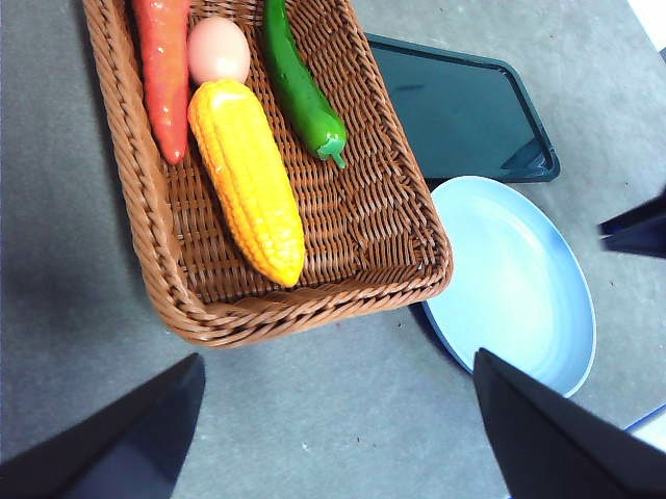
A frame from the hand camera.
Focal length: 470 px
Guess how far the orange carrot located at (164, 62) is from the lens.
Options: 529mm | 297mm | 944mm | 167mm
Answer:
297mm
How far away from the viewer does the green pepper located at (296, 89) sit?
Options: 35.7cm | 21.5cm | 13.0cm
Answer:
35.7cm
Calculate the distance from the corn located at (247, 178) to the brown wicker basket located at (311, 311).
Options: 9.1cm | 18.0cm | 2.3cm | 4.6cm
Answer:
9.1cm
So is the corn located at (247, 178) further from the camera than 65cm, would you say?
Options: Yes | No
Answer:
No
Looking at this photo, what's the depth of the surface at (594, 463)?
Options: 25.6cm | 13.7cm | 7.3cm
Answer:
7.3cm
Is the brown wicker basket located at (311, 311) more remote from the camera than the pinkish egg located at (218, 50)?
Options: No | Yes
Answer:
No
